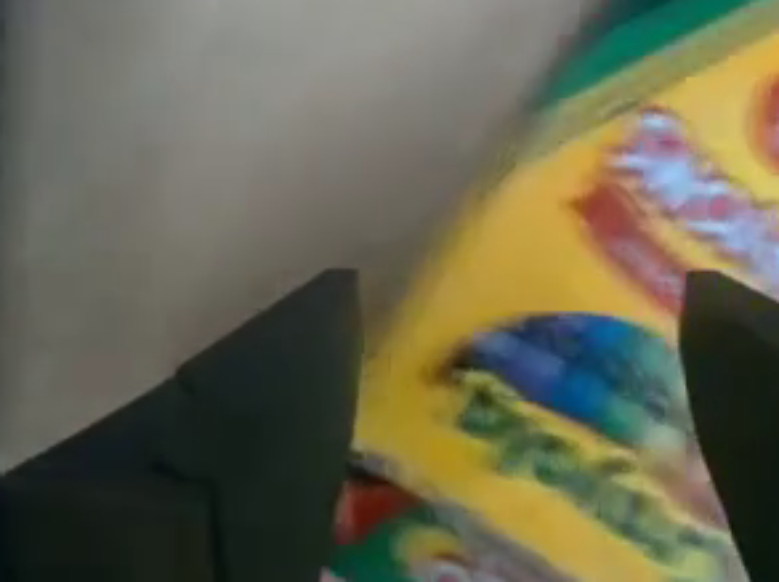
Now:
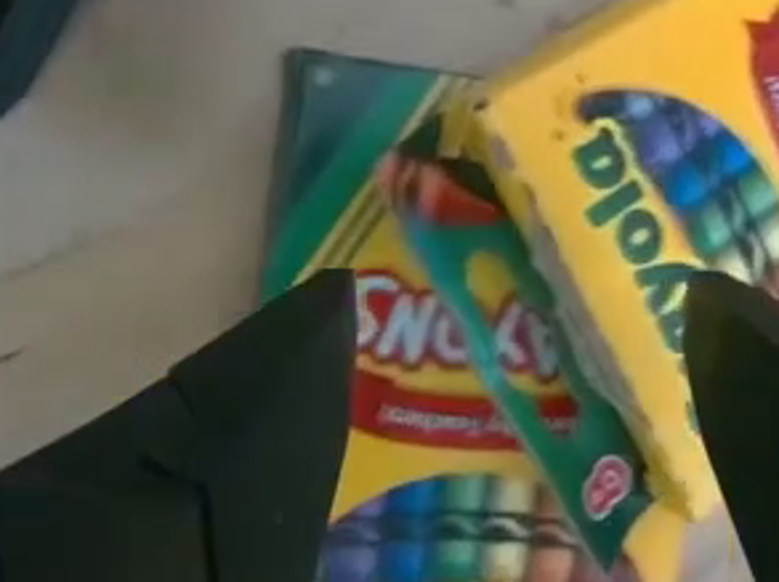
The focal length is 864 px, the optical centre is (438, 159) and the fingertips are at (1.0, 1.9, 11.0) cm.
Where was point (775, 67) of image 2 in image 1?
[615, 230]
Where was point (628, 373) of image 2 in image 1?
out of view
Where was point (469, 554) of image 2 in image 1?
out of view
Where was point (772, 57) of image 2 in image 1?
[608, 221]
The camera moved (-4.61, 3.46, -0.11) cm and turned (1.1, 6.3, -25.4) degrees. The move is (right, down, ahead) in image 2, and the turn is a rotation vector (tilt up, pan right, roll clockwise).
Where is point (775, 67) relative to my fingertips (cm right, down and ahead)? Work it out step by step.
In image 1: (615, 230)
Lens distortion: small
Without the rotation = (615, 230) rotated by (-1.1, -6.3, 25.4) degrees = (471, 293)
Parallax in x = 471 - 775 = -304 px
Pixels from centre = 471 - 438 = 33 px
Depth = (focal length * move right - pixels from centre * move ahead) / parallax = (864 * (-4.61) - 33 * (-0.11)) / (-304) = (-3983.04 - (-3.63)) / (-304) = -3979.41 / (-304) = 13.1 cm
Right of the camera = (x - centre x) * depth / focal length = (775 - 438) * 13.1 / 864 = 5.1 cm
Down from the camera = (y - centre y) * depth / focal length = (67 - 159) * 13.1 / 864 = -1.4 cm
From the fingertips = (right, down, depth) - fingertips = (5.1, -1.4, 13.1) - (1.0, 1.9, 11.0) = (4.1, -3.3, 2.1) cm
Between the fingers? no
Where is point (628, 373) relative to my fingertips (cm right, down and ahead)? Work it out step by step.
In image 1: out of view, so can't triangulate
Estimated depth: about 12.3 cm
Right of the camera = (x - centre x) * depth / focal length = (628 - 438) * 12.3 / 864 = 2.7 cm
Down from the camera = (y - centre y) * depth / focal length = (373 - 159) * 12.3 / 864 = 3.0 cm
From the fingertips = (right, down, depth) - fingertips = (2.7, 3.0, 12.3) - (1.0, 1.9, 11.0) = (1.7, 1.1, 1.3) cm
Between the fingers? maybe
